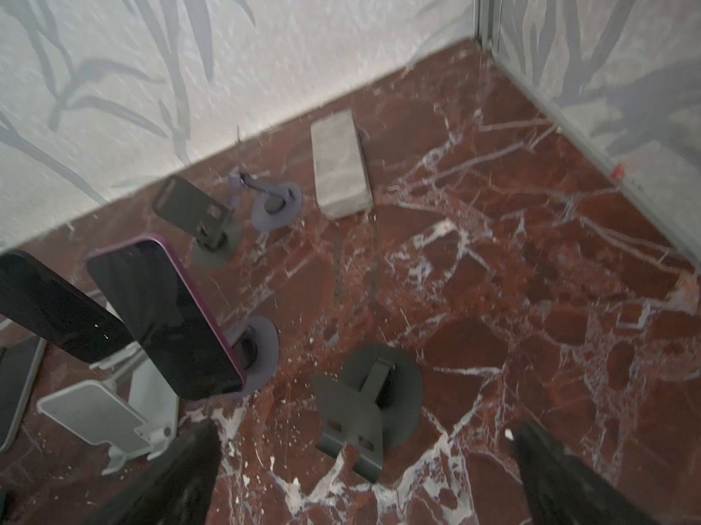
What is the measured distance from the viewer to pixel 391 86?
0.50m

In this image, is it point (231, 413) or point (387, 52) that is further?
point (387, 52)

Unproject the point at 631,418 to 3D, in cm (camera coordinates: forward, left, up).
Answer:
(20.8, -21.0, -10.8)

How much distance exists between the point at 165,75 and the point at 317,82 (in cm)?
24.9

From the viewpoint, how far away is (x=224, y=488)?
280 mm

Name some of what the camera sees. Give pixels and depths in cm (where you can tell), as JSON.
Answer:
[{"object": "black phone", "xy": [40, 309], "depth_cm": 33.4}, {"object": "purple-cased phone", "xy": [166, 313], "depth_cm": 24.7}, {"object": "empty dark stand", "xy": [368, 405]}, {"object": "purple phone stand", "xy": [260, 349], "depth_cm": 33.6}]

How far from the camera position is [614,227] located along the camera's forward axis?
0.28 metres

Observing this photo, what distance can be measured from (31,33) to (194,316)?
50.2 cm

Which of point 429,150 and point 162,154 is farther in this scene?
point 162,154

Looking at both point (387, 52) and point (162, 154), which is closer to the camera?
point (387, 52)

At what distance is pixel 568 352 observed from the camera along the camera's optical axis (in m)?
0.24

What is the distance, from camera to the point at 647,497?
0.19 metres

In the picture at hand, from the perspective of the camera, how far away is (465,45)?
487mm

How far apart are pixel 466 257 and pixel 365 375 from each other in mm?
156

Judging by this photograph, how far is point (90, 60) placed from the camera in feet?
1.54

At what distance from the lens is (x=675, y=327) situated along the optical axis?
224 millimetres

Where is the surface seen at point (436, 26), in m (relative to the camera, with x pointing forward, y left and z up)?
(0.514, -0.152, 0.387)

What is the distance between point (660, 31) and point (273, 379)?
0.49 m
